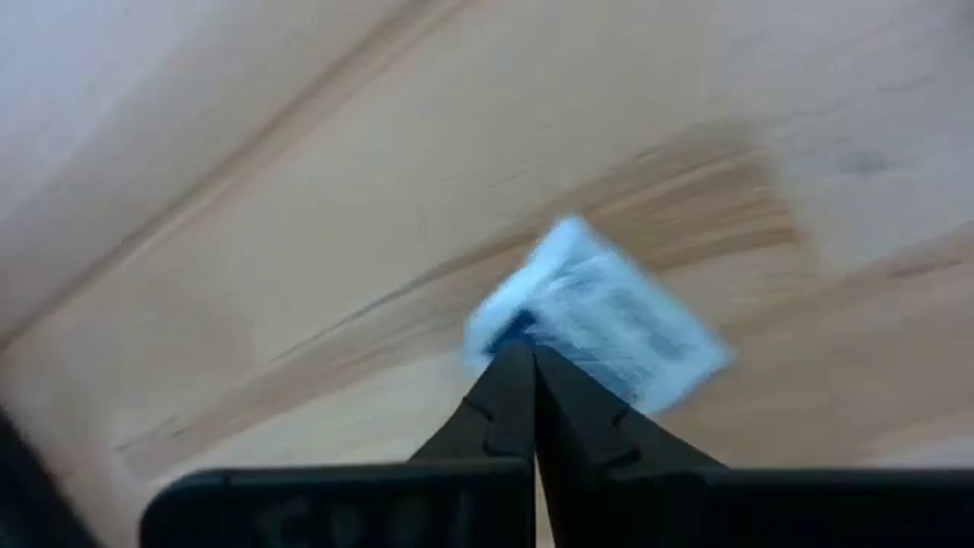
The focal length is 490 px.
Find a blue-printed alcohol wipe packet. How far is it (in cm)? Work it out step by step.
Position in the image: (580, 305)
Opposite edges: (507, 280), (660, 410)
Span in the image = √((660 - 507)² + (410 - 280)²) = 201 px
Actual span ≈ 5.0 cm
Depth = focal length × actual span / span in the image = 490 × 5.0 / 201 = 12.2 cm
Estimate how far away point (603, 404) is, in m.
0.08
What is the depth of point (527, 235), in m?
0.12
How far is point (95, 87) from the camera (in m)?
0.15
